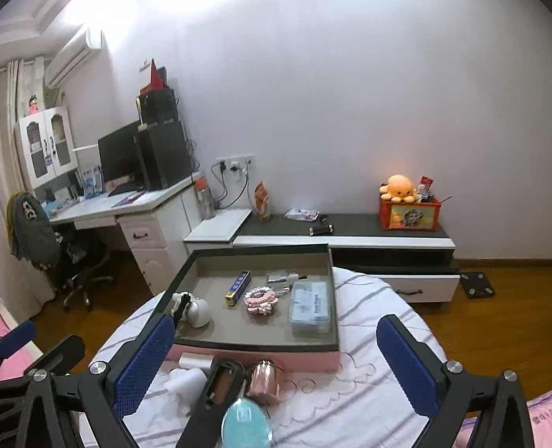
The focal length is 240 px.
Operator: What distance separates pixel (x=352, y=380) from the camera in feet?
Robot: 0.8
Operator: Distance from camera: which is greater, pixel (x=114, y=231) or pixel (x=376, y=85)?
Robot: pixel (x=114, y=231)
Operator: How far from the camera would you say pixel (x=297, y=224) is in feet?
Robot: 4.5
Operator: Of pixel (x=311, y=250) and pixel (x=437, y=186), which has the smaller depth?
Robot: pixel (x=311, y=250)
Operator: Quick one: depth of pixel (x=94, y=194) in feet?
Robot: 5.8
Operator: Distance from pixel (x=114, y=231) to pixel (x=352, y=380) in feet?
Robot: 8.0
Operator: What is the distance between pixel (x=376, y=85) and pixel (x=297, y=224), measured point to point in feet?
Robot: 3.0
